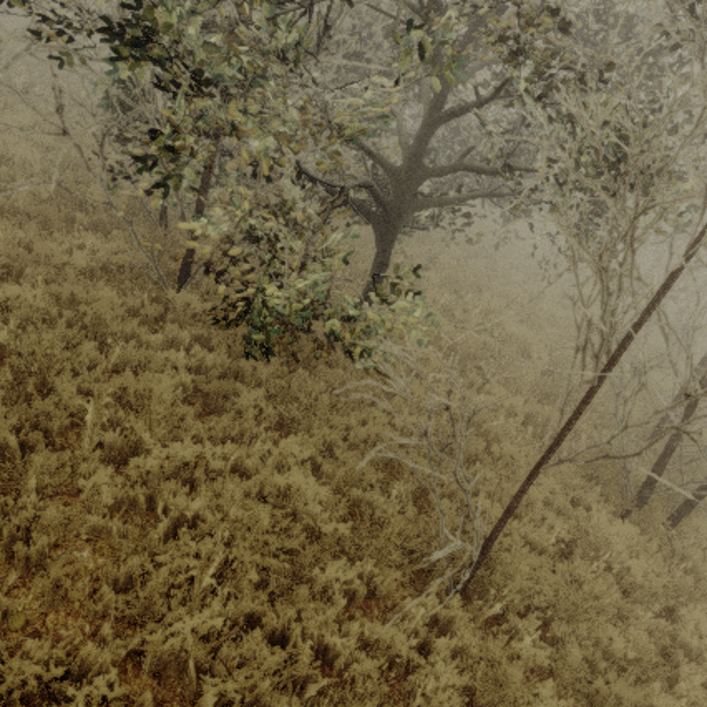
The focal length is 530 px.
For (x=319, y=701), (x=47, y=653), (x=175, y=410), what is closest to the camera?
(x=47, y=653)

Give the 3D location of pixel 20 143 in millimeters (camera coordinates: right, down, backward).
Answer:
(-6395, -4097, -10342)

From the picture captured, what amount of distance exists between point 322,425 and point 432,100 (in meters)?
5.10

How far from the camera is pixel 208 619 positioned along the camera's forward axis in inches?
162

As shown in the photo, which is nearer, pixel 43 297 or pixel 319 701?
pixel 319 701

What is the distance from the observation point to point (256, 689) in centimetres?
407

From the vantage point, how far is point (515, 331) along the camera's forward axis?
11676mm

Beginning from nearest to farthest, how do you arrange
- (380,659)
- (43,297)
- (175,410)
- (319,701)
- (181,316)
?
(319,701) → (380,659) → (175,410) → (43,297) → (181,316)

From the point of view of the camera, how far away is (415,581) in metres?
5.77

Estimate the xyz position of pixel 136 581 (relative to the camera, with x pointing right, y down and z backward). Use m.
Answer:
(-1.72, 1.80, -4.51)

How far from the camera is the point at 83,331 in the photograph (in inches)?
264

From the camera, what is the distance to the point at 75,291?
703 centimetres

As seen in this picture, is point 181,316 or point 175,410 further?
point 181,316

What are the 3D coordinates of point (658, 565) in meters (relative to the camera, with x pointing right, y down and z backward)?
(3.75, 2.57, -6.53)

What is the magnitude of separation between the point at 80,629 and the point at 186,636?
34.5 inches

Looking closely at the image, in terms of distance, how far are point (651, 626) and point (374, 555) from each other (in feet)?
11.2

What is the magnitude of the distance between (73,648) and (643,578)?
580 cm

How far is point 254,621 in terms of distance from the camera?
15.6 feet

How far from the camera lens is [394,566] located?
17.0ft

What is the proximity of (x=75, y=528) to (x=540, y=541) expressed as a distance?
4.96m

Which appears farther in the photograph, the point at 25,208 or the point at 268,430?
the point at 25,208

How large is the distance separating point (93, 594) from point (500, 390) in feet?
22.0

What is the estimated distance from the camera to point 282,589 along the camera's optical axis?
493 centimetres
